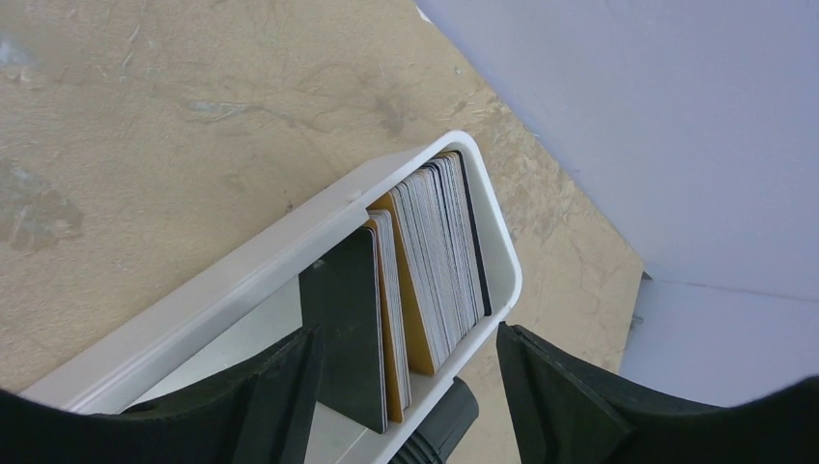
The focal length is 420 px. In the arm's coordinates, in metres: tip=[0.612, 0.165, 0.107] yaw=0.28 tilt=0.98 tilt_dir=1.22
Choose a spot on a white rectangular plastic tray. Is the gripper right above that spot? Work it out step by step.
White rectangular plastic tray: at (127, 364)
Where the gripper would land: (372, 329)
Error right in the image ≈ -0.079 m
Error up in the image ≈ 0.001 m
Image right, in the arm's axes = (cos(yaw), sin(yaw)) = (cos(0.28), sin(0.28)) = (0.961, 0.276)
Image up, in the arm's axes = (-sin(yaw), cos(yaw)) = (-0.276, 0.961)
Move = error right · image right + error up · image up = -0.079 · (0.961, 0.276) + 0.001 · (-0.276, 0.961) = (-0.076, -0.021) m
New position = tip + move = (0.612, 0.165) + (-0.076, -0.021) = (0.536, 0.144) m
Distance to move = √((-0.076)² + (-0.021)²) = 0.079 m
Lined up (within 0.02 m)? 0.079 ≥ 0.02, so no
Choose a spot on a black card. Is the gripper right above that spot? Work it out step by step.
Black card: at (339, 279)
Where the gripper would land: (372, 329)
Error right in the image ≈ -0.005 m
Error up in the image ≈ 0.018 m
Image right, in the arm's axes = (cos(yaw), sin(yaw)) = (cos(0.28), sin(0.28)) = (0.961, 0.276)
Image up, in the arm's axes = (-sin(yaw), cos(yaw)) = (-0.276, 0.961)
Move = error right · image right + error up · image up = -0.005 · (0.961, 0.276) + 0.018 · (-0.276, 0.961) = (-0.010, 0.016) m
New position = tip + move = (0.612, 0.165) + (-0.010, 0.016) = (0.602, 0.181) m
Distance to move = √((-0.010)² + 0.016²) = 0.019 m
Lined up (within 0.02 m)? 0.019 < 0.02, so yes
